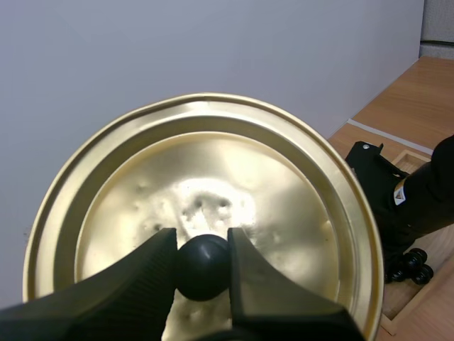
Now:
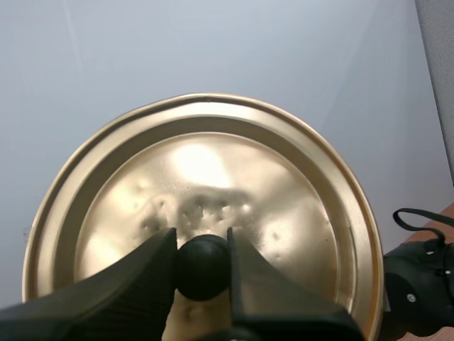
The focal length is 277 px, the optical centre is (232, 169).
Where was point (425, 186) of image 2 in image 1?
[393, 44]
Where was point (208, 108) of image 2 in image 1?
moved
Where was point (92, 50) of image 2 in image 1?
out of view
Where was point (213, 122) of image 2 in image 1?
moved
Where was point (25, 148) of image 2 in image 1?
out of view
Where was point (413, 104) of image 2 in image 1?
out of view
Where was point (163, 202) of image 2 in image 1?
moved
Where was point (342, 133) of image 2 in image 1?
out of view
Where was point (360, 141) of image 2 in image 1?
out of view
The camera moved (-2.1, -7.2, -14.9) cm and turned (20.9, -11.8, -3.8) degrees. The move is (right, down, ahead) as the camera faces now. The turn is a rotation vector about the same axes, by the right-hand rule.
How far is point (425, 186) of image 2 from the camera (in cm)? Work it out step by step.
Match in image 1: (393, 44)
Lens distortion: small
With the camera's turn undone = (393, 44) rotated by (-20.9, 11.8, 3.8) degrees = (466, 156)
Disparity in x = 466 - 425 = 41 px
Pixels from centre = 466 - 232 = 234 px
Depth = (focal length * move right - pixels from centre * move ahead) / disparity = (277 * (-2.1) - 234 * (-14.9)) / 41 = (-581.7 - (-3486.6)) / 41 = 2904.9 / 41 = 70.9 cm
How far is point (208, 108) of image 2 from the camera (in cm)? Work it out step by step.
Match in image 1: it moved, so can't triangulate
Depth by eye ≈ 14.8 cm
